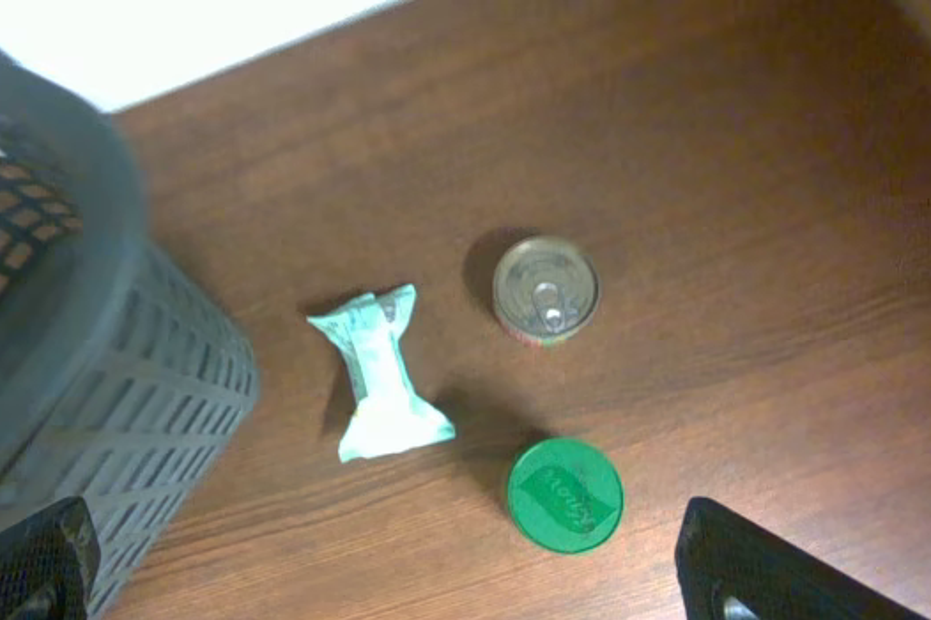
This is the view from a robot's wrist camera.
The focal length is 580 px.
Query: How far should the end effector advance along its axis to be level with the teal packet seen at x=397, y=424?
Result: approx. 26 cm
